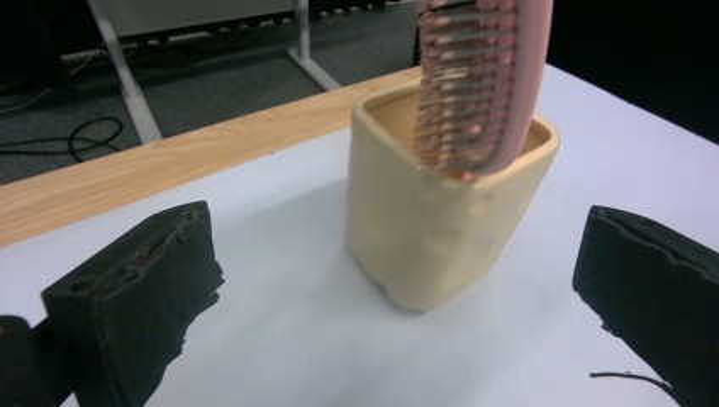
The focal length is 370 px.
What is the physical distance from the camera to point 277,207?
27.9 centimetres

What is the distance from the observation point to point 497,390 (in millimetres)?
197

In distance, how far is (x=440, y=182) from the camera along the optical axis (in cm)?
14.7

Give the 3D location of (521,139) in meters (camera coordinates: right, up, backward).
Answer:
(0.050, 0.020, -0.114)

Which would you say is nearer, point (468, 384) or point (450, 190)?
point (450, 190)

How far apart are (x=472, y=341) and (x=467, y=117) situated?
0.496 feet

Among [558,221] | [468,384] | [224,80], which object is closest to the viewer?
[468,384]

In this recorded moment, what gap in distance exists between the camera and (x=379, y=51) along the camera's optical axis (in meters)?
1.888

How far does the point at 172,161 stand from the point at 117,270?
0.308 meters

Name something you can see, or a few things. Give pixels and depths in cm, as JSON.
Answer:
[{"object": "cup", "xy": [441, 211], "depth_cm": 15.5}]

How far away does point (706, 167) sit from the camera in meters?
0.354

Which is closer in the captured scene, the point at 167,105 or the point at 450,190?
the point at 450,190

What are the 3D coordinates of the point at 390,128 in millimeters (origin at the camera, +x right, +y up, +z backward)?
(18, 43, -210)

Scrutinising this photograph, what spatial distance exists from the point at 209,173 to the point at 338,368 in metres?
0.212

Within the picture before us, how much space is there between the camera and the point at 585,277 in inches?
3.42

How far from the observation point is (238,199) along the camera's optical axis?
282 millimetres

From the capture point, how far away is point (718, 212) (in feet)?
1.015

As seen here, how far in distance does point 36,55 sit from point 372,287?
59.16 inches
